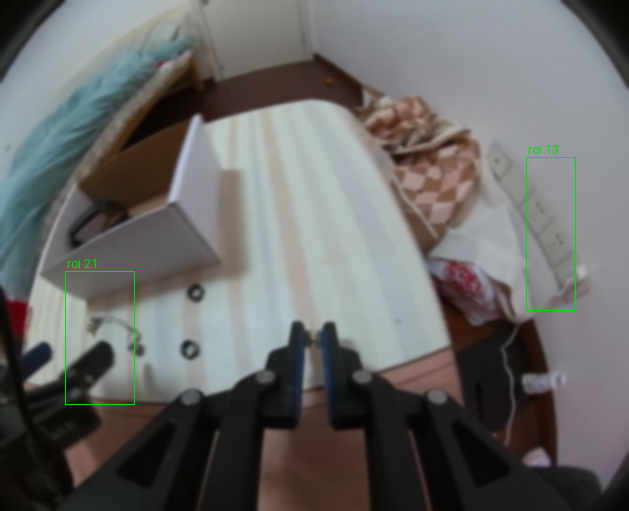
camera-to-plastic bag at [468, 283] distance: 43.2 centimetres.
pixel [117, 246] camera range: 12.7 centimetres.
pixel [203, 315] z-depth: 16.0 centimetres.
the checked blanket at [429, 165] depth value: 55.5 centimetres.
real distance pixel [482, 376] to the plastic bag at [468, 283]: 27.6 centimetres.
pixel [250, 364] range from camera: 14.3 centimetres.
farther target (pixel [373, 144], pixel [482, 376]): Pixel [482, 376].
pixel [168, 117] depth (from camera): 138.6 centimetres.
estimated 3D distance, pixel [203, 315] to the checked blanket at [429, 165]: 63.5 centimetres.
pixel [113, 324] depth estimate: 16.1 centimetres.
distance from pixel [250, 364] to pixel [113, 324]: 14.3 centimetres.
